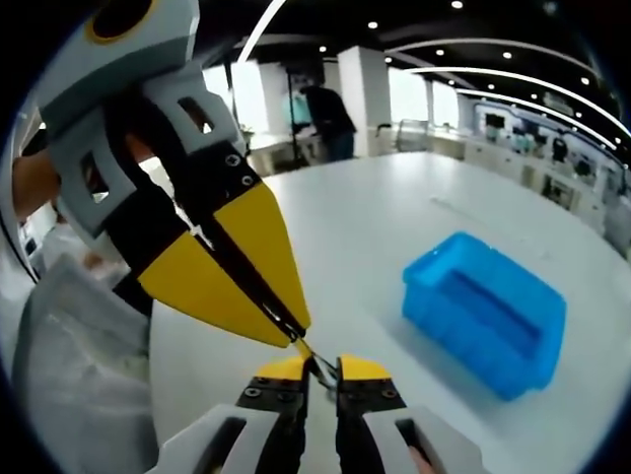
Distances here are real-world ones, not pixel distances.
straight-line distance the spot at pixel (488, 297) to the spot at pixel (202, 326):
0.339 m.
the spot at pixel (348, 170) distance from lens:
0.696 m.
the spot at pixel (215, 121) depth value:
0.068 m.
